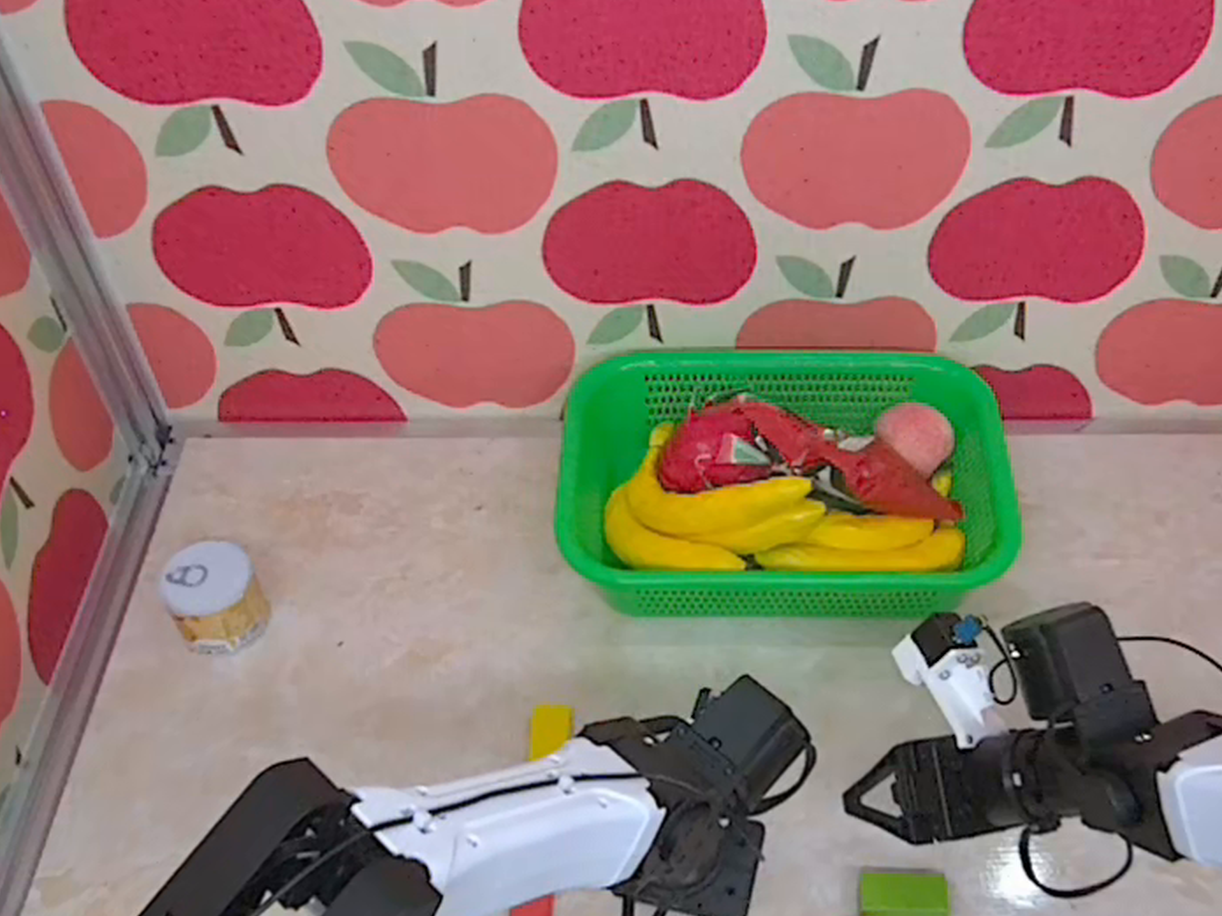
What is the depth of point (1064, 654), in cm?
74.9
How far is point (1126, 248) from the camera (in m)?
1.13
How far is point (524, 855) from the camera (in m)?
0.57
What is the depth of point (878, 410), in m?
1.19
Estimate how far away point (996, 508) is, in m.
1.05
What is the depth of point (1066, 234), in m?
1.12
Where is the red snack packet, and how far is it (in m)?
(716, 445), 1.104 m
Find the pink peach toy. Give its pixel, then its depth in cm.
(925, 433), 113.5 cm
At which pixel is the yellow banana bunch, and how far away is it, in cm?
(786, 526), 104.9 cm
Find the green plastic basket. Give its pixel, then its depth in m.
(611, 401), 1.153 m
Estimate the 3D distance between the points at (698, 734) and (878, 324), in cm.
56.3
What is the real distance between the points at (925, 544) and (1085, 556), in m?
0.16
